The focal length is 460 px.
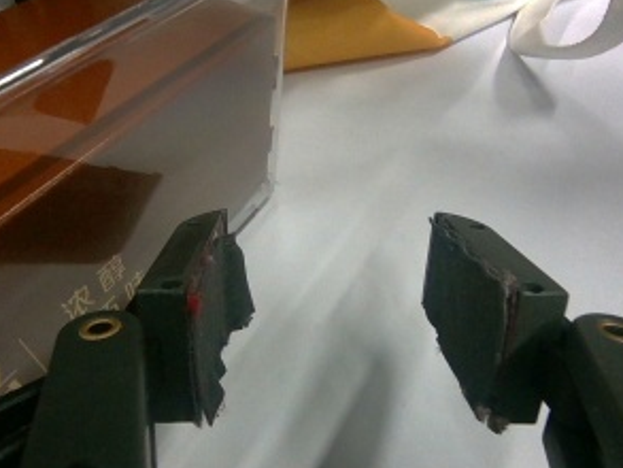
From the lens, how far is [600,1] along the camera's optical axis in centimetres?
27.1

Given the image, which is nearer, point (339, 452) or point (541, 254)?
point (339, 452)

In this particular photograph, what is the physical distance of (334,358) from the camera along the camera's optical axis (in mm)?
119

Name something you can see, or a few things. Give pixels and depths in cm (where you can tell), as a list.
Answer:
- clear tray wall (156, 139)
- white bag strap (581, 20): 25.5 cm

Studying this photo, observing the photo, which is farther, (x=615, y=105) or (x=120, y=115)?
(x=615, y=105)

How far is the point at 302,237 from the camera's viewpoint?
0.143m

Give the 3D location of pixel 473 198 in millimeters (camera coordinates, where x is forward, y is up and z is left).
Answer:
(162, 12, -55)

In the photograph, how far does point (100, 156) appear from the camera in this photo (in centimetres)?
7.5

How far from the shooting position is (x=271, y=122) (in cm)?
12.4

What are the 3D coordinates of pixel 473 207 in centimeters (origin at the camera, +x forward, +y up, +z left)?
(15.9, 0.9, -5.5)

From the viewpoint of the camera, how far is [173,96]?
8.5 cm

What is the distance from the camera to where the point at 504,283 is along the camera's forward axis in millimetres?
72

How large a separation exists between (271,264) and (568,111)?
15.0 centimetres

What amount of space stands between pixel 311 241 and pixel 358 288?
21mm

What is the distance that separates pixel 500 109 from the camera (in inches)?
7.74

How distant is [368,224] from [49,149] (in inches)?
3.98

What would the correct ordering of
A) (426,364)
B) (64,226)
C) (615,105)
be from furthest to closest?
1. (615,105)
2. (426,364)
3. (64,226)

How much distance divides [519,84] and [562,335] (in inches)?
6.73
